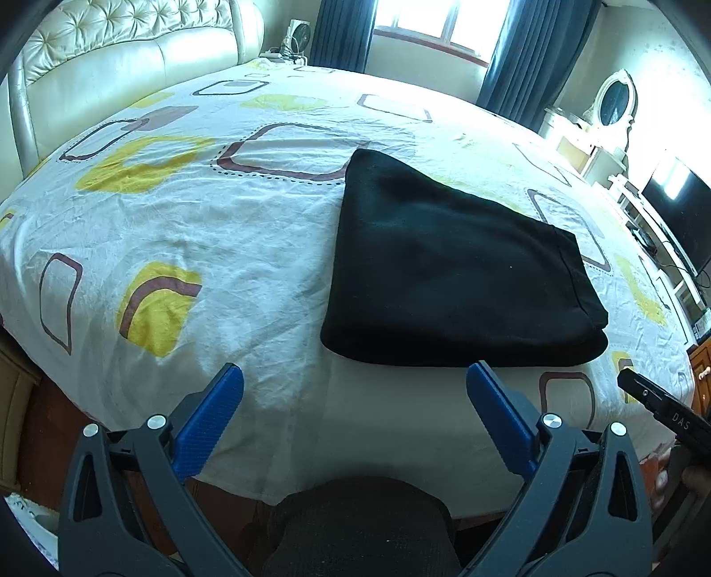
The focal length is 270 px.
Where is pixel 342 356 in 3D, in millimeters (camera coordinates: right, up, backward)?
(-8, -45, -174)

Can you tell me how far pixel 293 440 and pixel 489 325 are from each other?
0.518 ft

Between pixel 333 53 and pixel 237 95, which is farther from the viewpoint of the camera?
pixel 333 53

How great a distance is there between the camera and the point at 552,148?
1043 mm

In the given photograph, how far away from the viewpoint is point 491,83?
1.929 metres

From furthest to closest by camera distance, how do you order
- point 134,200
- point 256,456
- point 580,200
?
point 580,200 → point 134,200 → point 256,456

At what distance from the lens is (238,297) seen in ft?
0.636

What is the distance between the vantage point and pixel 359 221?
0.697 feet

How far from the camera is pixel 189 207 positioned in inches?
10.03

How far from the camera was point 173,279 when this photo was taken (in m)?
0.193

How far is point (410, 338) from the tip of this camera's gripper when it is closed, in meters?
0.046

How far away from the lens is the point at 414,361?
6.94 inches

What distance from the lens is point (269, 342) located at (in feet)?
0.584

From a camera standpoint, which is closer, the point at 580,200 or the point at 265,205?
the point at 265,205

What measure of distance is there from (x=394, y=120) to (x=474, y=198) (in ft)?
1.393

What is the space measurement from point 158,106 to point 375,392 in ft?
2.913

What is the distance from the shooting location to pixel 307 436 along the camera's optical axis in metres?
0.159

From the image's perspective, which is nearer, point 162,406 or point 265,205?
point 162,406

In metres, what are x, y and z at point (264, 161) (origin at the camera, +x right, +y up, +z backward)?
(-0.127, 0.176, -0.342)

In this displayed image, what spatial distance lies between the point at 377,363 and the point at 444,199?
7.43 inches

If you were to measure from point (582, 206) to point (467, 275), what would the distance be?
2.299 feet

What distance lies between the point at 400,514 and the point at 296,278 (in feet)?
0.601

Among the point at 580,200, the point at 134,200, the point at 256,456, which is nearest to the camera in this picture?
the point at 256,456

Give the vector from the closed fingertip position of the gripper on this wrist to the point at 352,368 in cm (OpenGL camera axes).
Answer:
(-0.1, -2.0, -4.9)

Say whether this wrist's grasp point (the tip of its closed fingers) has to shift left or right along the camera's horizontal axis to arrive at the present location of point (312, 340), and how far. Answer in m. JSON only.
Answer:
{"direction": "left", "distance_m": 0.029}

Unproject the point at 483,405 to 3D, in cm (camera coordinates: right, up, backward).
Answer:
(5.0, -4.6, -9.2)

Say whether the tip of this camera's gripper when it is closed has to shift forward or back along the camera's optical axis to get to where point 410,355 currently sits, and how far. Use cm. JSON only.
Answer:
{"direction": "forward", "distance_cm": 3.9}
